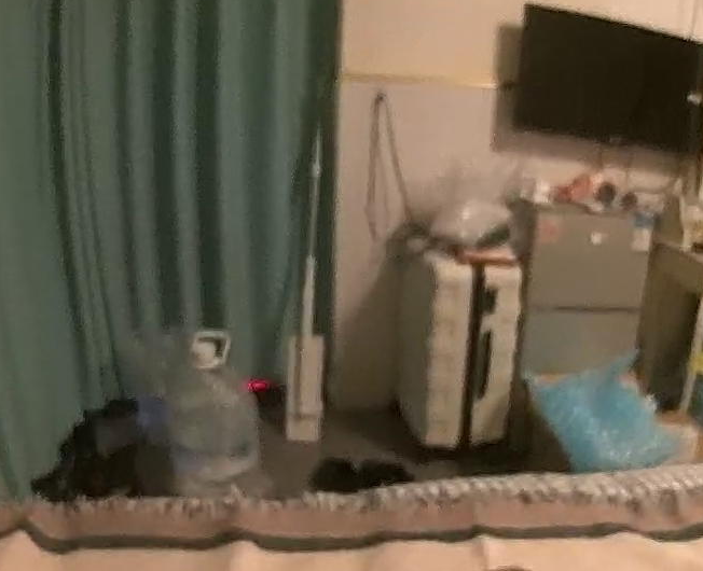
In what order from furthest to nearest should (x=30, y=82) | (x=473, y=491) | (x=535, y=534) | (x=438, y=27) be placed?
(x=438, y=27) → (x=30, y=82) → (x=473, y=491) → (x=535, y=534)

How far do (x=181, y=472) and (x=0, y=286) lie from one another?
718 mm

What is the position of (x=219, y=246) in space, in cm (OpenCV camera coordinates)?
(-43.7, -13.9, 218.9)

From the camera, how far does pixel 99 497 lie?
170.2 cm

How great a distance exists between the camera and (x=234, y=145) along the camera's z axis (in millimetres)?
2135

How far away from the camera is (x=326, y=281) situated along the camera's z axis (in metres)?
2.219

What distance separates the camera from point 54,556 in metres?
0.579

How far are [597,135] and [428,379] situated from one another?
1.012 m

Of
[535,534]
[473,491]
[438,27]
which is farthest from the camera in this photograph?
[438,27]

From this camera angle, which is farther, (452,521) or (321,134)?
(321,134)

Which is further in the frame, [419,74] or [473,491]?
[419,74]

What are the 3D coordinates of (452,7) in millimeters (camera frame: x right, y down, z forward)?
(306, -919, 2018)

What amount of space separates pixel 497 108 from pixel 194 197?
1.029m

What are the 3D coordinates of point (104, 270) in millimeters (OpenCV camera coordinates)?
(-838, -74, 2161)

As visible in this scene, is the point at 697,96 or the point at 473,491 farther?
the point at 697,96

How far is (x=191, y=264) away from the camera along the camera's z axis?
7.260 ft

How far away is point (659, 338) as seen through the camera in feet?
6.940

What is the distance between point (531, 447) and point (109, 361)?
57.41 inches

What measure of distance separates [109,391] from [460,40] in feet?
5.535

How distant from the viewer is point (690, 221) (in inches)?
80.35

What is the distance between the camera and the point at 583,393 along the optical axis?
1.660 meters

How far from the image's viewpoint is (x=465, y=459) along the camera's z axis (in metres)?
1.949

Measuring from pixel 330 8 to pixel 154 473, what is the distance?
1534 millimetres
